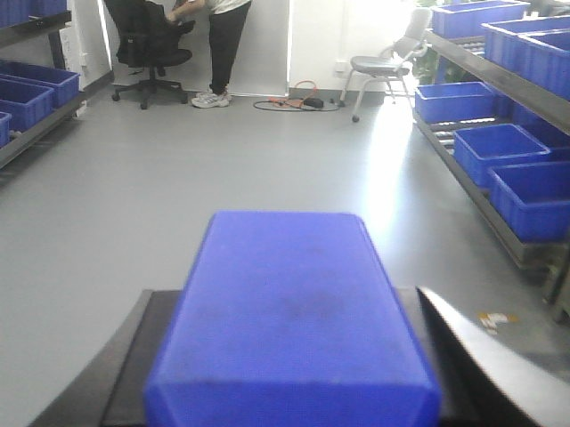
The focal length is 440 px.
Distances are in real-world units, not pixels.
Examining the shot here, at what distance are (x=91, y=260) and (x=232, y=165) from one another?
3.562 ft

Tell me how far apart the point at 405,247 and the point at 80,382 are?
1967 millimetres

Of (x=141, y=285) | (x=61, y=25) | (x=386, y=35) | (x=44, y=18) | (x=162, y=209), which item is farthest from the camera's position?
(x=386, y=35)

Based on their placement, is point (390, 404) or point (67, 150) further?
point (67, 150)

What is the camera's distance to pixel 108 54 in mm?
4052

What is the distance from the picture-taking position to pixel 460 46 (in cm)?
235.9

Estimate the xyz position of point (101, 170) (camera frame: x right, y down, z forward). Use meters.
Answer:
(-1.072, -0.157, 2.573)

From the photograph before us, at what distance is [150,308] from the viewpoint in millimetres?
96

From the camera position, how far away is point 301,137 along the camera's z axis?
3.12 m

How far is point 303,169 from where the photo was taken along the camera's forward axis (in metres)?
2.66

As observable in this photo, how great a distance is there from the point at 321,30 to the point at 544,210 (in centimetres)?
272.2

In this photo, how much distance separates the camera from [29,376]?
1318mm

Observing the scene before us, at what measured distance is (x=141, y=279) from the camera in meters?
1.72

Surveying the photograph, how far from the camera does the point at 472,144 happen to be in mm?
2289

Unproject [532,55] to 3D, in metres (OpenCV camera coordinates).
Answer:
(0.925, -0.529, 1.641)

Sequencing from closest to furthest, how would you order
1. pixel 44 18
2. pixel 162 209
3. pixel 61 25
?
pixel 162 209
pixel 44 18
pixel 61 25

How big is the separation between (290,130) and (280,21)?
3.687 ft

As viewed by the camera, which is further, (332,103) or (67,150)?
(332,103)

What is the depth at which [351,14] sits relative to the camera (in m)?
3.70

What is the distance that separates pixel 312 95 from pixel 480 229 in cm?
231.9

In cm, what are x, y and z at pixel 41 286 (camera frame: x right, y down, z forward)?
(-92.8, 34.2, 168.3)

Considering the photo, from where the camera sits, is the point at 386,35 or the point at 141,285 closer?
the point at 141,285

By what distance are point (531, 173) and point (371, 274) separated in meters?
2.02
